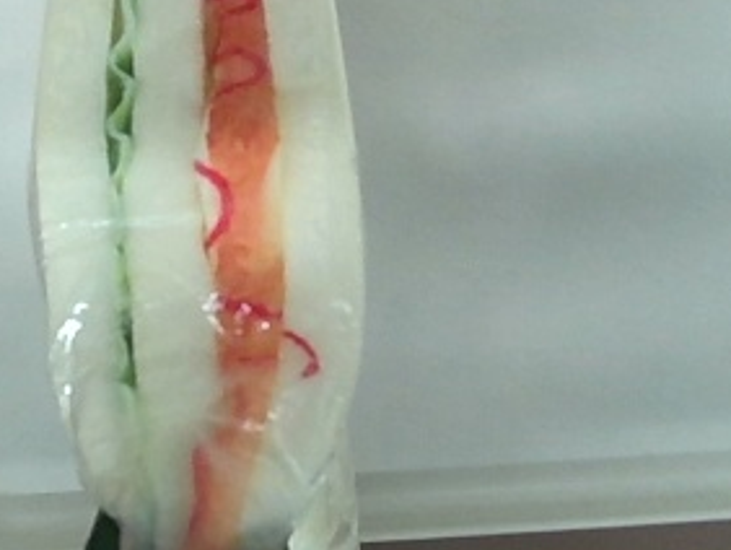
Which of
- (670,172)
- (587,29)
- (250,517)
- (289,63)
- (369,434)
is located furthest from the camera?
(369,434)

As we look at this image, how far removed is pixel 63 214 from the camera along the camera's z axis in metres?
0.141

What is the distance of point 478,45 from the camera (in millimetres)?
276

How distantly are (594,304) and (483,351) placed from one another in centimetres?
3.7

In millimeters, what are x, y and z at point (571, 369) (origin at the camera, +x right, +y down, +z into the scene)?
(64, 29, 326)

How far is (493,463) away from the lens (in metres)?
0.340

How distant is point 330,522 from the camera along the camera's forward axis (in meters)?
0.153

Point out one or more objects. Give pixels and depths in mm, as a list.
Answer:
- sandwich [193,258]: 140 mm
- tray [688,73]: 287 mm

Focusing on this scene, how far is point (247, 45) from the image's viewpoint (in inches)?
6.30

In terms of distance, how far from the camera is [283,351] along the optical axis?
0.450 feet

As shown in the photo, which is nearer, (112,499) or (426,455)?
(112,499)

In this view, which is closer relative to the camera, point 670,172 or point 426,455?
point 670,172

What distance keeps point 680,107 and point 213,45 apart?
173mm

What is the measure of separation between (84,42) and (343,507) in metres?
0.085

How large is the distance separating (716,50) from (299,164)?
0.182 m

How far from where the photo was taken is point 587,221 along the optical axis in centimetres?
30.4

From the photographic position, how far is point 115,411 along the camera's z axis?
0.454 ft

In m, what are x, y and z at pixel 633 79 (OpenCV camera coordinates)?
(0.075, -0.055, 0.286)
